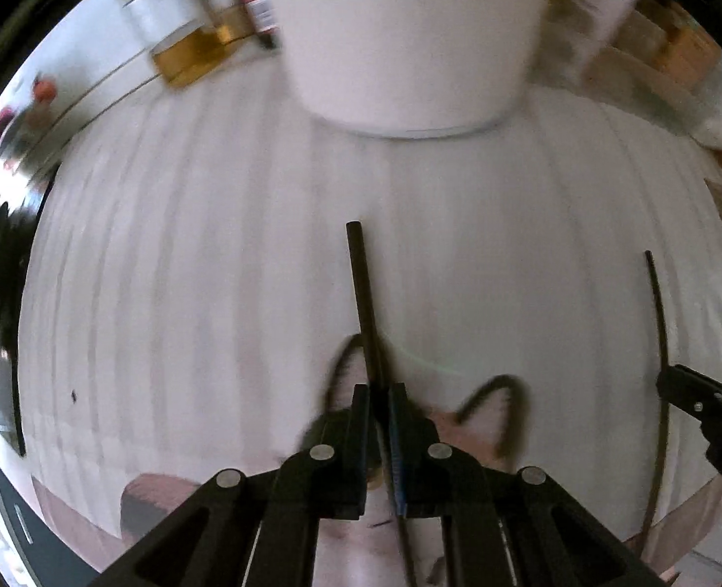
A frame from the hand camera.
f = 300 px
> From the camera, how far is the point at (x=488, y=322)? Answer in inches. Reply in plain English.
The point at (x=488, y=322) appears at a camera distance of 4.3 in.
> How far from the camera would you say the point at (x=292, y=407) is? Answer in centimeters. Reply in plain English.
In camera coordinates, the point at (x=292, y=407) has a depth of 10.7 cm.
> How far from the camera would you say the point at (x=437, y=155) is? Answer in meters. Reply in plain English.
The depth of the point at (x=437, y=155) is 0.127 m.
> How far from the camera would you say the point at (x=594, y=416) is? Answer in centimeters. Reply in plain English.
From the viewpoint of this photo, the point at (x=594, y=416) is 9.4 cm away.
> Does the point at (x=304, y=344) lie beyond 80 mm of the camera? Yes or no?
Yes
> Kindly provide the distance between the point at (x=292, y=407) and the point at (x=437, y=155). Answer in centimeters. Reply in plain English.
A straight line from the point at (x=292, y=407) to the point at (x=437, y=155) would be 12.5 cm long.
